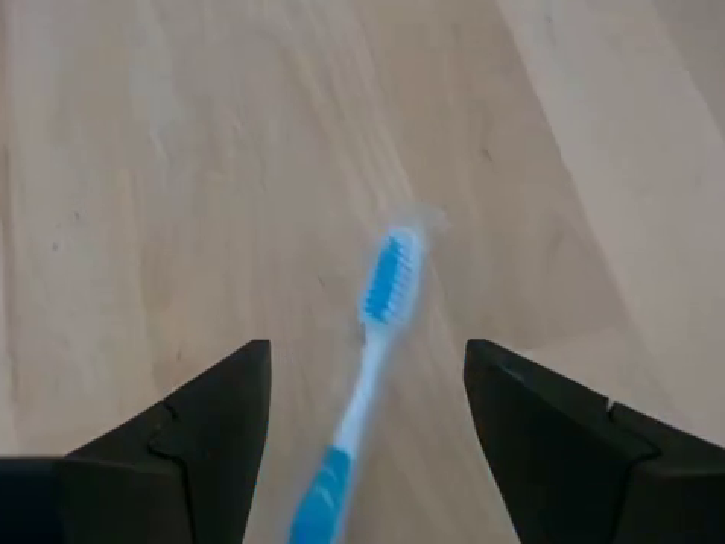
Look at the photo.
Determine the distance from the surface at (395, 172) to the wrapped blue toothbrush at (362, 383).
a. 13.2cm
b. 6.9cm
b.
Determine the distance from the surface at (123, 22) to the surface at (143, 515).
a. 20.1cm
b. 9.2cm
a.
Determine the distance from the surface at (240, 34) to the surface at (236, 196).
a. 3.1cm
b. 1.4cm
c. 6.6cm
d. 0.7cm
c.
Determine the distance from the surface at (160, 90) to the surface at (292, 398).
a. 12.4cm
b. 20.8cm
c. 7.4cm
a.
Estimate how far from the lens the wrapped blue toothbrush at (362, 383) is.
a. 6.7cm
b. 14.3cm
b.
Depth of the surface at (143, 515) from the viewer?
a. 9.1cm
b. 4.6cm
b.
